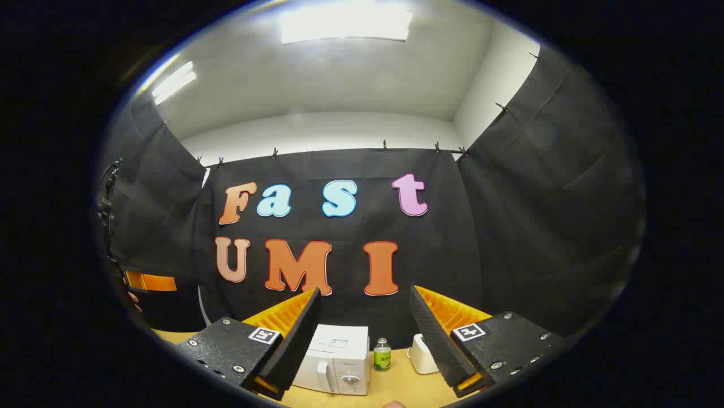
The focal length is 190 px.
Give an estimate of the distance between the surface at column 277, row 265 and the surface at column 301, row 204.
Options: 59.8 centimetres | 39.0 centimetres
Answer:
39.0 centimetres
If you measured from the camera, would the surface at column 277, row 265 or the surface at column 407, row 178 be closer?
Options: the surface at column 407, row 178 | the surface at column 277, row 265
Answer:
the surface at column 277, row 265
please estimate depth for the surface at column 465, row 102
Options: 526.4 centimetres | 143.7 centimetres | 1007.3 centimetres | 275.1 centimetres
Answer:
143.7 centimetres
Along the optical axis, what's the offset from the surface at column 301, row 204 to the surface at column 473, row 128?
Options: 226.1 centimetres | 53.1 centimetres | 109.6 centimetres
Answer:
53.1 centimetres
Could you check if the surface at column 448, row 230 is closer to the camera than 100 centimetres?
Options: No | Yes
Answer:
Yes
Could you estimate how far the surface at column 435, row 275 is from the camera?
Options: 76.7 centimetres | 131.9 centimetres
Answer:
76.7 centimetres
